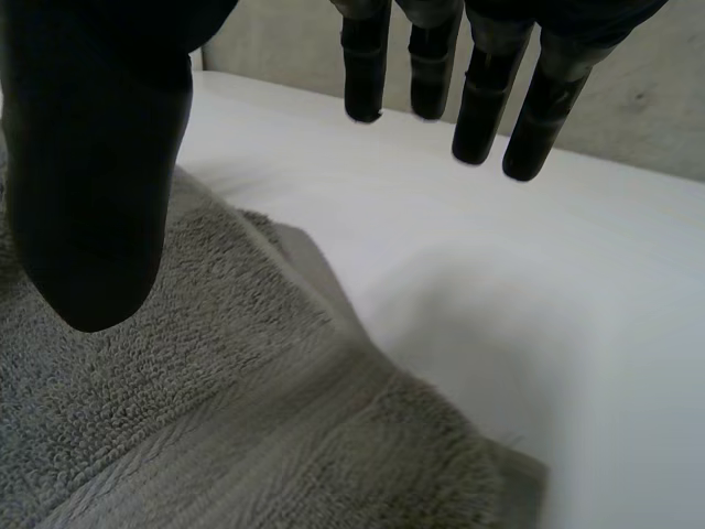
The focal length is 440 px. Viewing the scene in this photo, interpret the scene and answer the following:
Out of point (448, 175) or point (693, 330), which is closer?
point (693, 330)

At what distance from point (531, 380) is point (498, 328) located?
0.040 m

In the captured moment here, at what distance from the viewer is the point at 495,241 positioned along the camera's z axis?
343 mm

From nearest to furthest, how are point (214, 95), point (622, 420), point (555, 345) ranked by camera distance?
point (622, 420)
point (555, 345)
point (214, 95)

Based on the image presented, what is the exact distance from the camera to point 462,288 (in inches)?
11.32

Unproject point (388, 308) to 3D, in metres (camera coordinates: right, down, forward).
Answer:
(0.024, 0.029, 0.267)

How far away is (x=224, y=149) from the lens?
53.8 cm

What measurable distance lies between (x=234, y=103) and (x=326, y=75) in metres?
0.165

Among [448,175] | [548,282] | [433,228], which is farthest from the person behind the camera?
[448,175]

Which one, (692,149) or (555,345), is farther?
(692,149)

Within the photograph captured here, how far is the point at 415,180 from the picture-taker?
0.461 m

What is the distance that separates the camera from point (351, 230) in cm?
36.1

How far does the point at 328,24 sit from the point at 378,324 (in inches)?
24.26

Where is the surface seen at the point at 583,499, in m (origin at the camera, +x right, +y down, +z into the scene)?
(0.089, 0.091, 0.163)

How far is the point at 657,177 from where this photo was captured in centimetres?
48.4

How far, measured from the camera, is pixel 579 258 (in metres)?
0.317

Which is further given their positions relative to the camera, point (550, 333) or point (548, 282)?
point (548, 282)

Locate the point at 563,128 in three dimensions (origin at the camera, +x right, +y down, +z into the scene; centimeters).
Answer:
(27.8, -17.1, 55.8)

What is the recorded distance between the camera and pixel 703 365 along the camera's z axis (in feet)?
0.713

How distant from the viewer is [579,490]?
0.546 feet

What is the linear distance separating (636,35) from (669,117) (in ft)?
0.324

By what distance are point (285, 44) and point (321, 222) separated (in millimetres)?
530

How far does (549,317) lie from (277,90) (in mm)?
660
